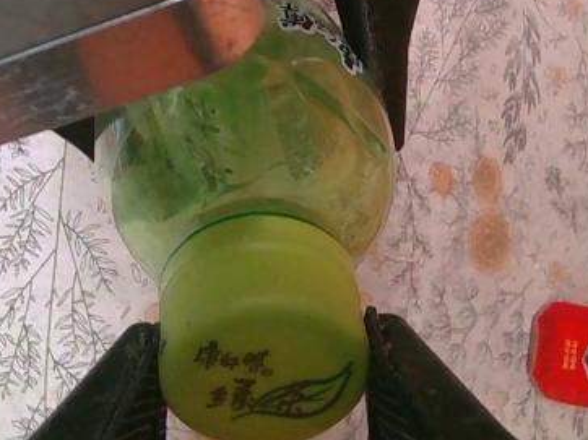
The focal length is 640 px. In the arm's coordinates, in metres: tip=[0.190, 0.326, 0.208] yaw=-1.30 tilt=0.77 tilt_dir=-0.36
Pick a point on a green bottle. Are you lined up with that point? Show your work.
Green bottle: pixel (247, 176)
Spot straight below the gripper: (260, 349)
Error right in the image ≈ 0.003 m
Error up in the image ≈ 0.027 m
Image right, in the arm's axes = (cos(yaw), sin(yaw)) = (cos(-1.30), sin(-1.30)) = (0.267, -0.964)
Image up, in the arm's axes = (-sin(yaw), cos(yaw)) = (0.964, 0.267)
Move = error right × image right + error up × image up = 0.003 × (0.267, -0.964) + 0.027 × (0.964, 0.267) = (0.027, 0.004) m
Target = tip + move = (0.190, 0.326) + (0.027, 0.004) = (0.217, 0.330) m
Distance to move = √(0.027² + 0.004²) = 0.027 m
Lined up (within 0.02 m)? 0.027 ≥ 0.02, so no
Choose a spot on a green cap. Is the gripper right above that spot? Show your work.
Green cap: pixel (265, 341)
Spot straight below the gripper: (260, 349)
Error right in the image ≈ -0.004 m
Error up in the image ≈ 0.003 m
Image right, in the arm's axes = (cos(yaw), sin(yaw)) = (cos(-1.30), sin(-1.30)) = (0.267, -0.964)
Image up, in the arm's axes = (-sin(yaw), cos(yaw)) = (0.964, 0.267)
Move = error right × image right + error up × image up = -0.004 × (0.267, -0.964) + 0.003 × (0.964, 0.267) = (0.002, 0.005) m
Target = tip + move = (0.190, 0.326) + (0.002, 0.005) = (0.192, 0.331) m
Distance to move = √(0.002² + 0.005²) = 0.005 m
Lined up (within 0.02 m)? 0.005 < 0.02, so yes
